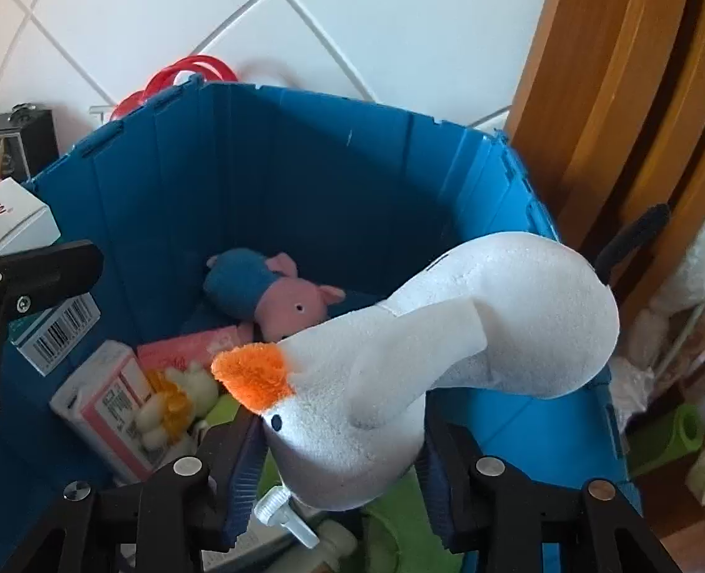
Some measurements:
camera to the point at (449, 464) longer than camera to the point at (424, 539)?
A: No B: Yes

A: No

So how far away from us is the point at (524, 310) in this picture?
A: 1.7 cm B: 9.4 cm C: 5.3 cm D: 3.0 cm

B: 9.4 cm

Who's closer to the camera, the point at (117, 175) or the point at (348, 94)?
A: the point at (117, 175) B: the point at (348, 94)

A: the point at (117, 175)

